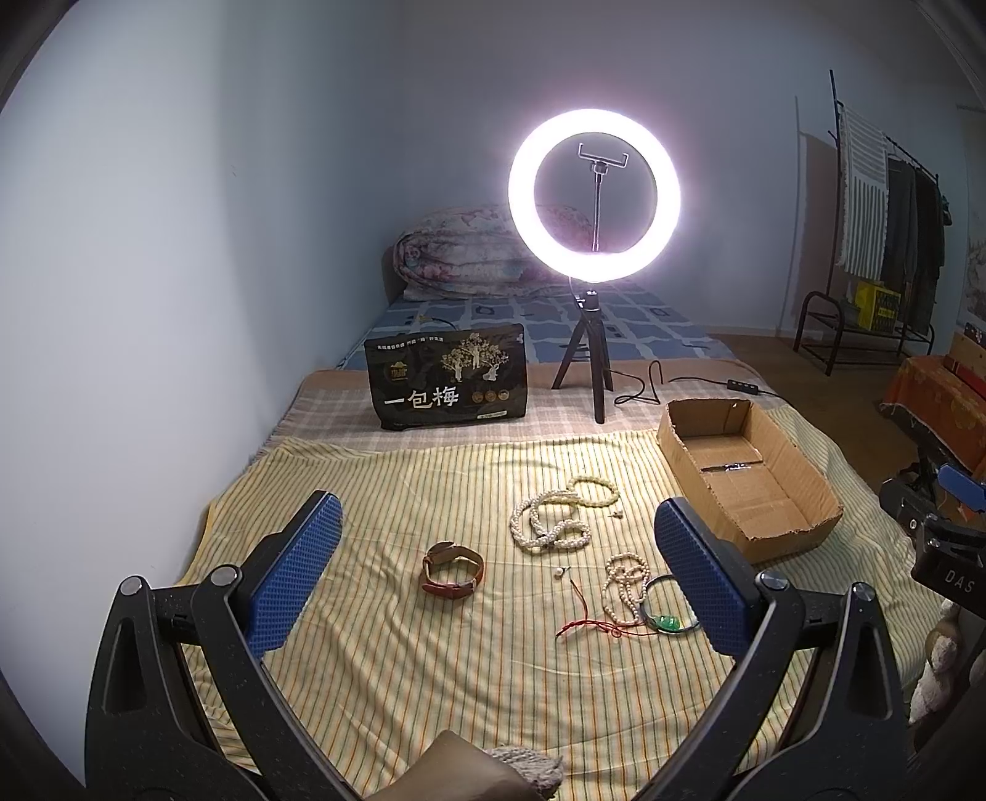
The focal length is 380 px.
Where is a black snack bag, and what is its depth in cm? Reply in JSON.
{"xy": [426, 376], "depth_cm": 55.6}
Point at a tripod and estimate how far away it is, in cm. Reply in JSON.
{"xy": [590, 318], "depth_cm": 57.3}
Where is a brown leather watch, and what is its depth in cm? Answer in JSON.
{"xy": [447, 552], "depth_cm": 35.2}
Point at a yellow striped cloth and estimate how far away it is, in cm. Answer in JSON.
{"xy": [381, 666], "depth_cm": 25.0}
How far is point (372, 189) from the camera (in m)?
1.073
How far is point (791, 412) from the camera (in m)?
0.550
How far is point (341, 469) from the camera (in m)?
0.480
